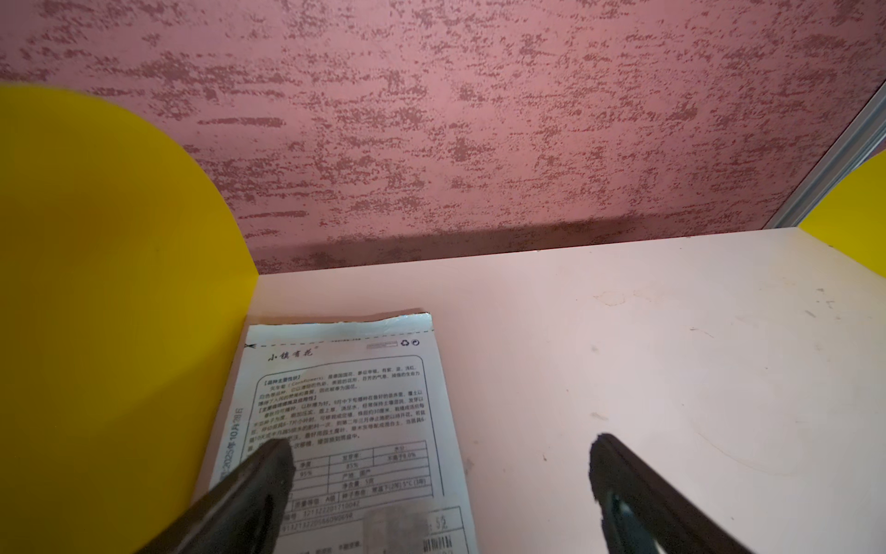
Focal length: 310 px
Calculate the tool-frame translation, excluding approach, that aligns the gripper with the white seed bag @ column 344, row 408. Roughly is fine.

Left: 4 cm, down: 3 cm

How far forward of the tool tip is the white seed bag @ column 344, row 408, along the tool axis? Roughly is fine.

4 cm

